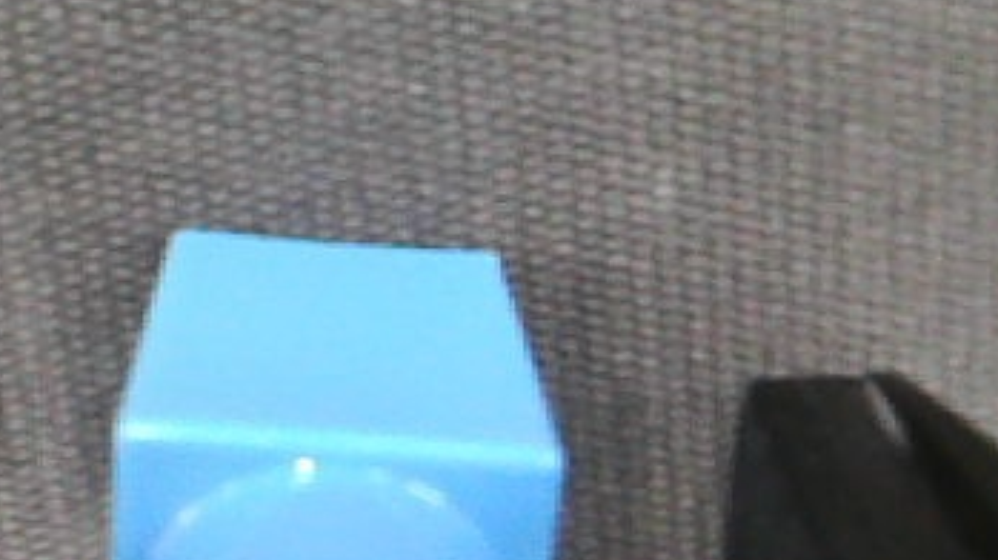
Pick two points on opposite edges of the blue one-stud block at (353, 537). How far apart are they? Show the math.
Real span: about 3.1 cm
Edges: (109, 529), (555, 545)
Span in the image = sqrt((555 - 109)^2 + (545 - 529)^2) = 446 px
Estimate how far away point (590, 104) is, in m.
0.13
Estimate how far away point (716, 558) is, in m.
0.14
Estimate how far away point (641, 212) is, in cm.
13.0
